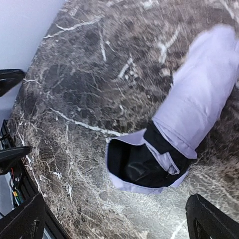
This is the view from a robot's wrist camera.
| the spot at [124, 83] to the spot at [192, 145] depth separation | 12.8 centimeters |
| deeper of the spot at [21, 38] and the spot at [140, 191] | The spot at [21, 38] |
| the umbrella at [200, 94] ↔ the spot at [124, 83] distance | 14.8 centimeters |
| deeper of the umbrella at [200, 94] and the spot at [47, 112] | The spot at [47, 112] |
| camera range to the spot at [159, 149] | 13.3 centimeters |
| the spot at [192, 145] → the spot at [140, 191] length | 5.9 centimeters |
